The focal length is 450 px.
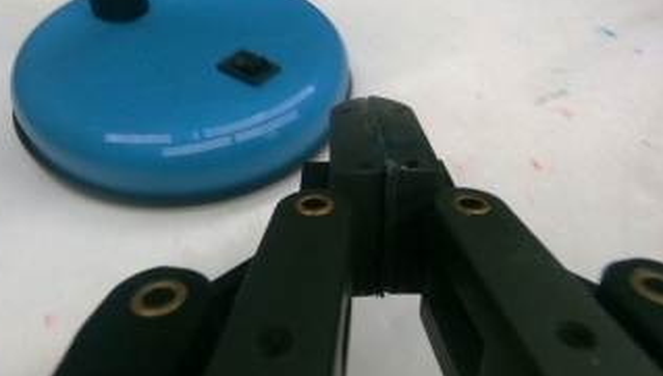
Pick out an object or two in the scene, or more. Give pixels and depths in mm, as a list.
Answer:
- small black switch (248, 69): 180 mm

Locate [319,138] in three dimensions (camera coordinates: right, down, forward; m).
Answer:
(-0.005, -0.020, 0.183)

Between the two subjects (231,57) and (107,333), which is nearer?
(107,333)

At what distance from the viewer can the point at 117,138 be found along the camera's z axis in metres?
0.156

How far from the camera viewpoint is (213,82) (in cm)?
17.5

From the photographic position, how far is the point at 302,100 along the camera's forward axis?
17.7 cm

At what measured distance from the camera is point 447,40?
24.9 cm

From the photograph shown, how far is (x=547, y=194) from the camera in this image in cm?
18.1

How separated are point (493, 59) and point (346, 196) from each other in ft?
0.622

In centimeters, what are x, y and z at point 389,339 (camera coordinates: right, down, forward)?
(1.8, 4.7, 14.1)

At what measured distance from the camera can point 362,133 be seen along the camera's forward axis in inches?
4.02

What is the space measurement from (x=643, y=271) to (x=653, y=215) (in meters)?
0.144

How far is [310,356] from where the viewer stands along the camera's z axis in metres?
0.050

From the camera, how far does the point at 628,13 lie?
0.283 m

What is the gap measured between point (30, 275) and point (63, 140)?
0.046 m

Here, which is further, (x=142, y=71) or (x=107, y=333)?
(x=142, y=71)

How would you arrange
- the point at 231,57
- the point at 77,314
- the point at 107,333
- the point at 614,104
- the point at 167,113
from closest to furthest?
1. the point at 107,333
2. the point at 77,314
3. the point at 167,113
4. the point at 231,57
5. the point at 614,104

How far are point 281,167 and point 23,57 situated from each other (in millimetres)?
112
